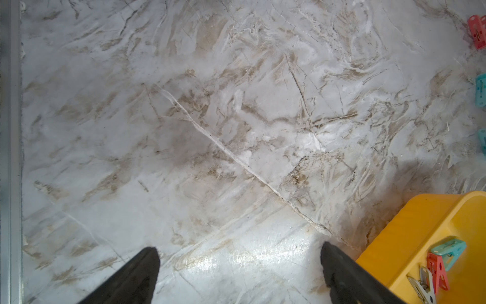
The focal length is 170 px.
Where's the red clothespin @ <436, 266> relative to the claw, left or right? right
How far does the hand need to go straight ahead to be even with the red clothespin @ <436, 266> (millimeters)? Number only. 97
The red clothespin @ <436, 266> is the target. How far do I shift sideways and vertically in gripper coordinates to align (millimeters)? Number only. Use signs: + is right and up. (294, -162)
